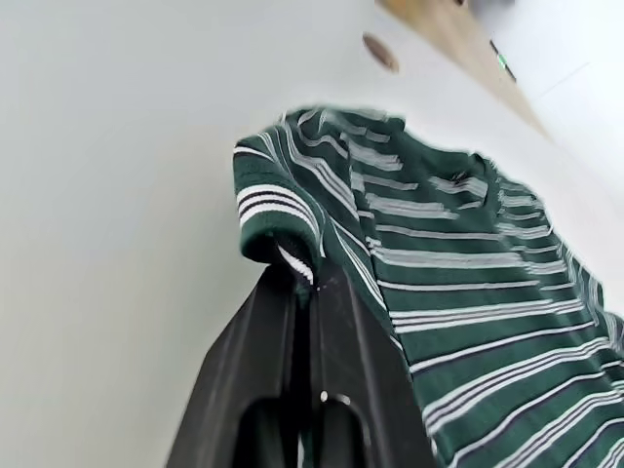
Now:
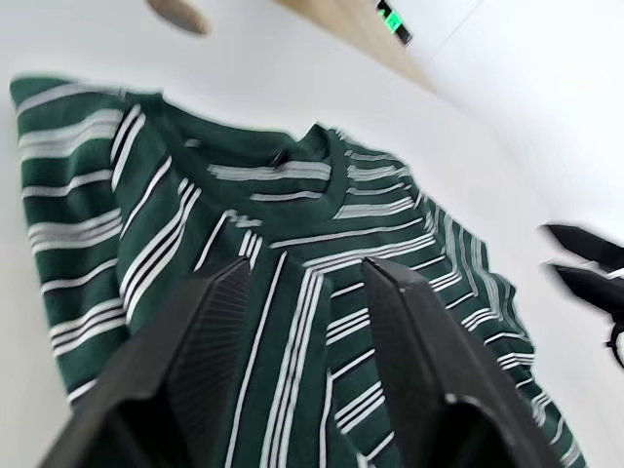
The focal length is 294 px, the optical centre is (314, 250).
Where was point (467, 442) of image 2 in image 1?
on the gripper
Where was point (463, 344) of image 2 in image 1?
on the gripper
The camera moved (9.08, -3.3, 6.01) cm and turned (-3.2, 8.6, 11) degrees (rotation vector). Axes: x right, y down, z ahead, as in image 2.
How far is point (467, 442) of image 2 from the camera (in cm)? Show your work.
Match in image 1: it moves with the camera, so can't triangulate
Depth by eye ≈ 5.0 cm
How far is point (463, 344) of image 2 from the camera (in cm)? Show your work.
Match in image 1: it moves with the camera, so can't triangulate
Depth by eye ≈ 5.7 cm
